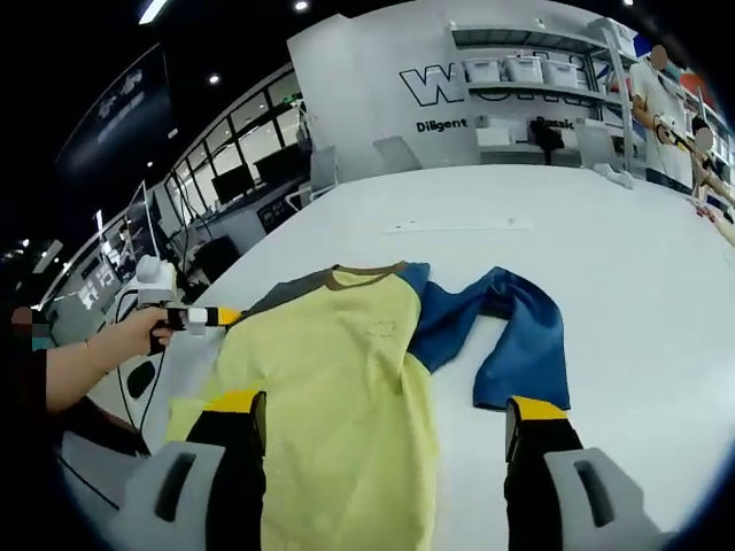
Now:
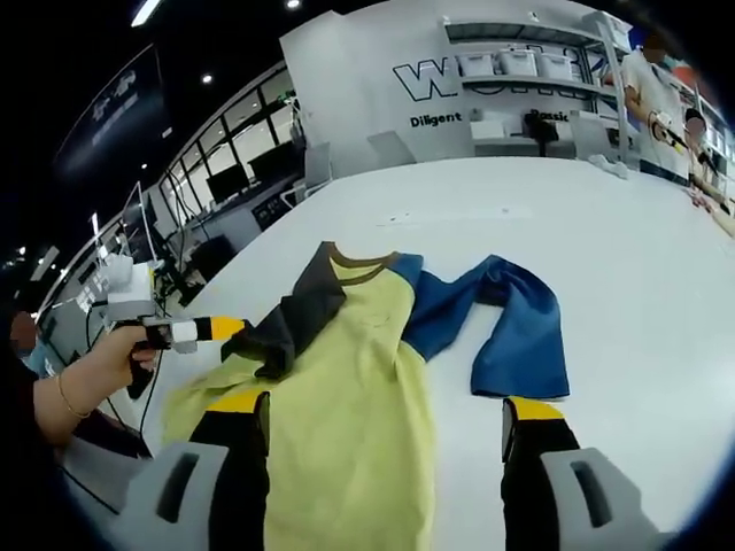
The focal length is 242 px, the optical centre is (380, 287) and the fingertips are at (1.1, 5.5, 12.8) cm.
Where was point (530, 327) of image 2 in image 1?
[533, 341]
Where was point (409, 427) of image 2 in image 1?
[412, 438]
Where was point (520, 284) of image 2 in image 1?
[525, 297]
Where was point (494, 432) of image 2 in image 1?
[497, 443]
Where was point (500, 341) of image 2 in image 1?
[503, 355]
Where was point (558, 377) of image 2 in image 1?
[560, 391]
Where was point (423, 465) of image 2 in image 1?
[425, 476]
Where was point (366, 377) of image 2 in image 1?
[372, 387]
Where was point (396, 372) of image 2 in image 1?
[401, 384]
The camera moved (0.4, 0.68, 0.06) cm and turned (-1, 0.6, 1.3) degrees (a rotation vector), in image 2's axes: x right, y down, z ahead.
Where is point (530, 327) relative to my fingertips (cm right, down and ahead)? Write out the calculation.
Match in image 1: (533, 341)
Lens distortion: too large to triangulate
Estimated depth ≈ 19.4 cm
Right of the camera ≈ 14.0 cm
Down from the camera ≈ 3.7 cm
From the fingertips = (right, down, depth) - fingertips = (14.0, 3.7, 19.4) - (1.1, 5.5, 12.8) = (12.9, -1.8, 6.6) cm
Between the fingers? no
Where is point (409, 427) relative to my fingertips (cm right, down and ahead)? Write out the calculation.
Match in image 1: (412, 438)
Lens distortion: too large to triangulate
Estimated depth ≈ 16.0 cm
Right of the camera ≈ 2.1 cm
Down from the camera ≈ 10.5 cm
From the fingertips = (right, down, depth) - fingertips = (2.1, 10.5, 16.0) - (1.1, 5.5, 12.8) = (1.0, 5.0, 3.2) cm
Between the fingers? no
